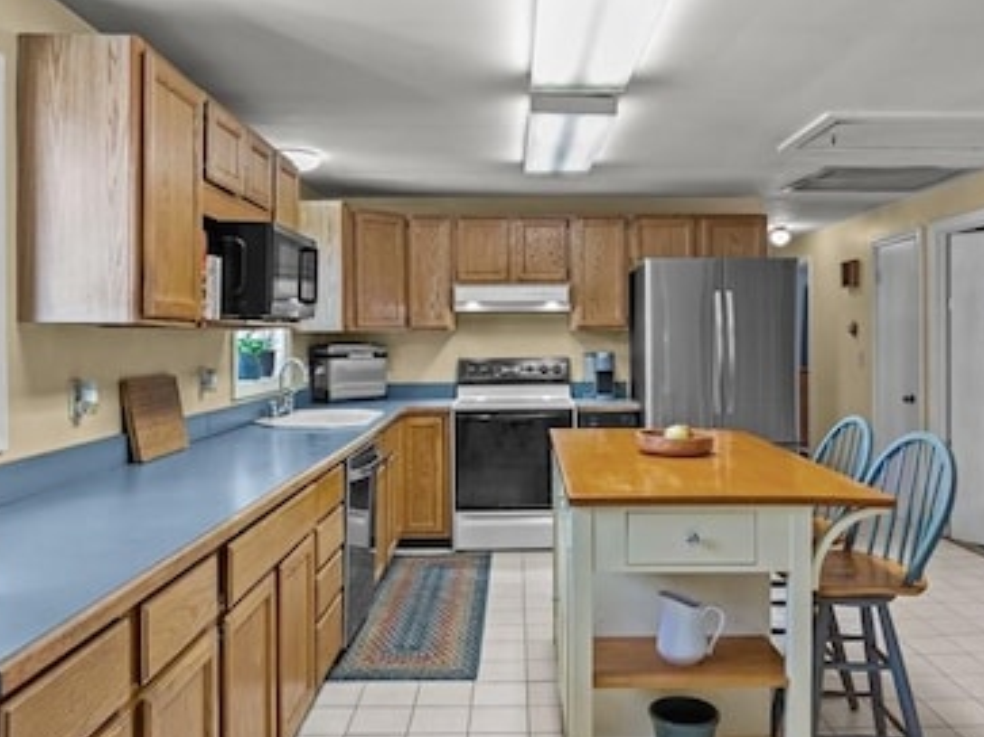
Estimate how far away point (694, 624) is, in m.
2.32
